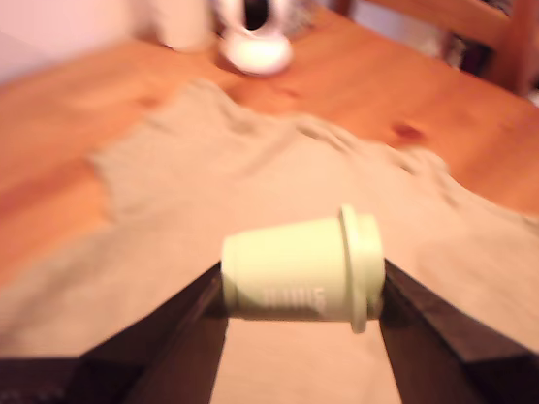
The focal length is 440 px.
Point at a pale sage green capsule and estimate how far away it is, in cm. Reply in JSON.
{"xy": [304, 268], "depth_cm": 11.1}
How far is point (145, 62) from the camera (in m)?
0.575
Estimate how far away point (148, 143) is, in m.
0.455
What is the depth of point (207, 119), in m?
0.464
